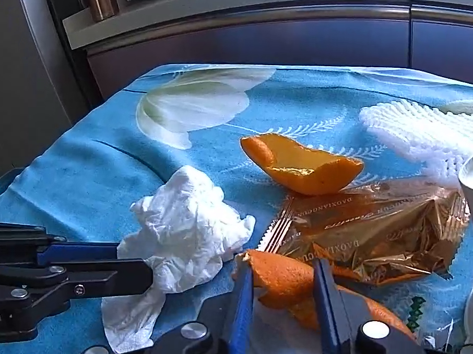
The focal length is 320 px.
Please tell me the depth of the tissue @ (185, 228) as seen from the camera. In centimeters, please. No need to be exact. 15cm.
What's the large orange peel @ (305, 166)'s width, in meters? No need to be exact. 0.03m.
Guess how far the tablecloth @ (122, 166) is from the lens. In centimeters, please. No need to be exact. 25cm.
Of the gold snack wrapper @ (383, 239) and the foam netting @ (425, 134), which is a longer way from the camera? The foam netting.
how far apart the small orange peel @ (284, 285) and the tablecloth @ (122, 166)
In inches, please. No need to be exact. 8in.
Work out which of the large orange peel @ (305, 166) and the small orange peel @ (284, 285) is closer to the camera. The small orange peel.
